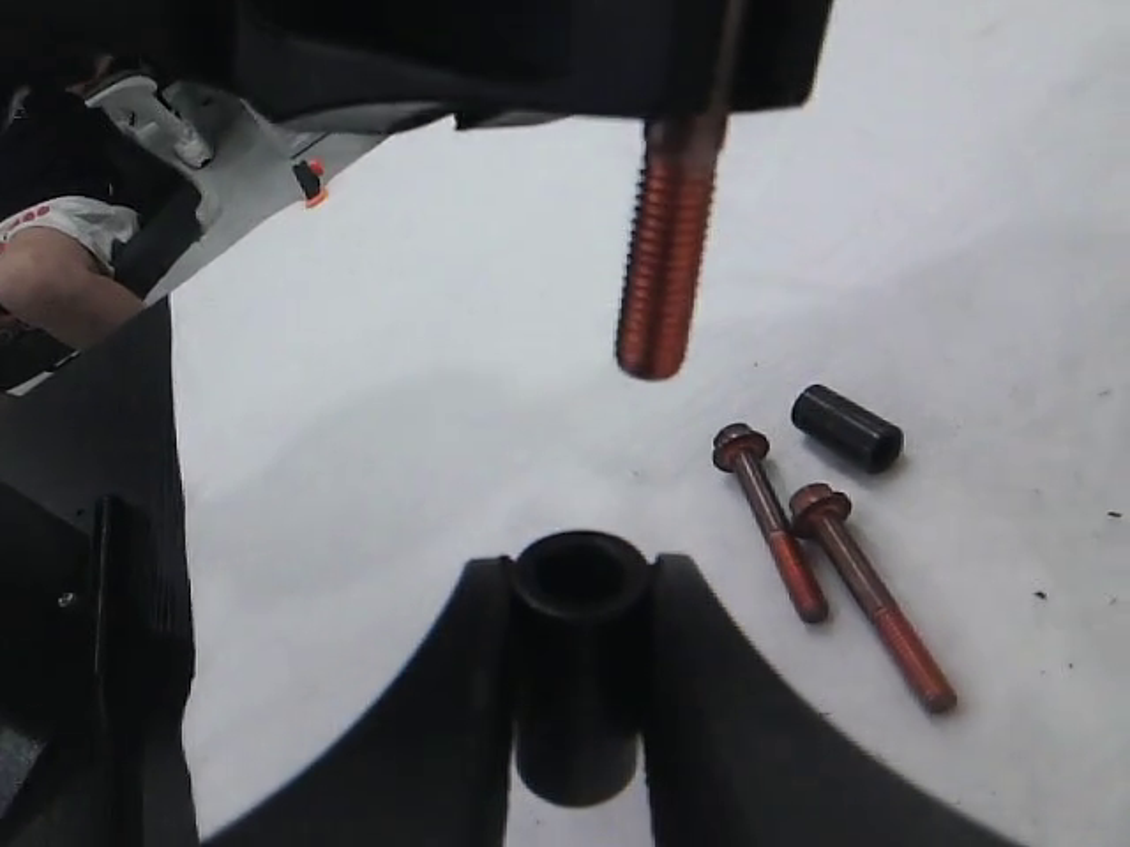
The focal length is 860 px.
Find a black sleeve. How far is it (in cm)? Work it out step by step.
Location: (578, 706)
Edge pixels: (582, 532), (582, 807)
Apparent span = 807 − 532 = 275 px
True span ≈ 3.7 cm
Depth = focal length × true span ÷ apparent span = 860 × 3.7 ÷ 275 = 11.6 cm
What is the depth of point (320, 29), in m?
0.094
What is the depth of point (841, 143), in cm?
40.3
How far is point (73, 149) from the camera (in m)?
1.685
